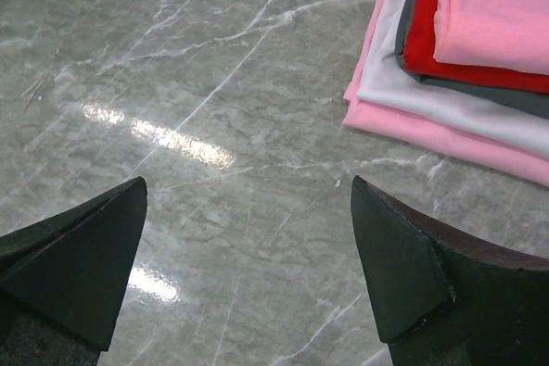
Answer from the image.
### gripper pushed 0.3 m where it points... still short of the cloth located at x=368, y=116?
no

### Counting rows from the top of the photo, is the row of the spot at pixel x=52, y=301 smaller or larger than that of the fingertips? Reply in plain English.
The row number is larger for the spot at pixel x=52, y=301.

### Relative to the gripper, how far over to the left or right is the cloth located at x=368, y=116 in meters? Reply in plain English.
That's 0.105 m to the right.

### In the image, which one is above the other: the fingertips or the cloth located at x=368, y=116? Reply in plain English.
The cloth located at x=368, y=116 appears above the fingertips in the image.

